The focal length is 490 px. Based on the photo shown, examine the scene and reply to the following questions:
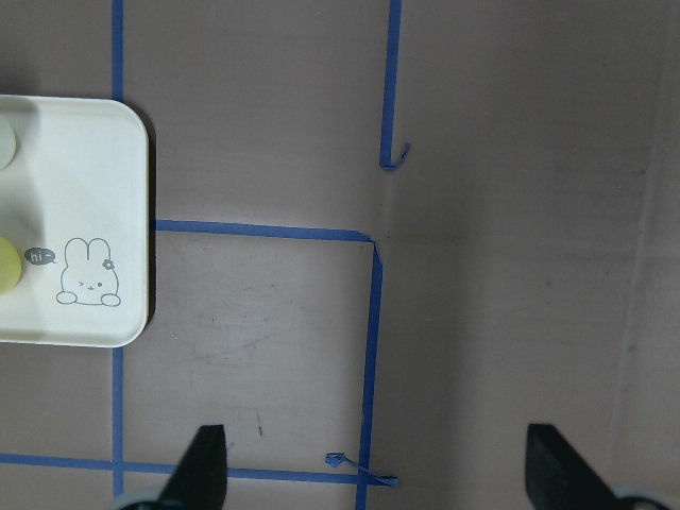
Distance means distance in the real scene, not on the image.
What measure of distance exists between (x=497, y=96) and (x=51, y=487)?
1.858ft

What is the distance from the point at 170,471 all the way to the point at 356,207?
31.5 cm

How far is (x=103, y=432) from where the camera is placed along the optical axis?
47.8 centimetres

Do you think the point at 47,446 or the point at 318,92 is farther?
the point at 47,446

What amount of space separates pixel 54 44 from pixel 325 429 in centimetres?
42.7

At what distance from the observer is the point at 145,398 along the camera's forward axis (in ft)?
1.551

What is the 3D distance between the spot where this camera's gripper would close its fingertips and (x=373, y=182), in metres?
0.312

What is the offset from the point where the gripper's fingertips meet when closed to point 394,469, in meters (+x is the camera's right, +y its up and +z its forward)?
(0.039, -0.150, 0.323)

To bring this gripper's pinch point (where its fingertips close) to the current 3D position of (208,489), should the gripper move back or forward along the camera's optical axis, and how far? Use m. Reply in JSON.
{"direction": "back", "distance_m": 0.036}

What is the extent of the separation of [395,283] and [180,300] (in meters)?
0.202

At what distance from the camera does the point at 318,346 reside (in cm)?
46.6

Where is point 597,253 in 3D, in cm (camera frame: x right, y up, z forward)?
(23.5, 0.3, 45.4)

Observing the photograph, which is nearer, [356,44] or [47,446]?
[356,44]

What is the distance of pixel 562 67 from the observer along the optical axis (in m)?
0.432

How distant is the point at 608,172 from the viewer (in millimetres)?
445

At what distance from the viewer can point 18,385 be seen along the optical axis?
47.1 centimetres

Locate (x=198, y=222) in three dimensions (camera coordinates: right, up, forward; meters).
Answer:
(-0.132, 0.032, 0.450)

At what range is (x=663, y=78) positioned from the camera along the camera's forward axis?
1.423 ft

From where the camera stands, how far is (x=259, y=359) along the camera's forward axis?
468mm

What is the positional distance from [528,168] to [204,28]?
12.26 inches

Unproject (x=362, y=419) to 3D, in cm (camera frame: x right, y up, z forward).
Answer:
(1.9, -15.7, 47.6)

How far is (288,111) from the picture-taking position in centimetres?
43.7

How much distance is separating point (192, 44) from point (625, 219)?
0.418m

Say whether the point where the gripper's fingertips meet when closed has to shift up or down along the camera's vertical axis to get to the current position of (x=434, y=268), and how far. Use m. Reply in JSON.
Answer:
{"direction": "up", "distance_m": 0.047}

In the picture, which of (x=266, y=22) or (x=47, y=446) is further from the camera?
(x=47, y=446)
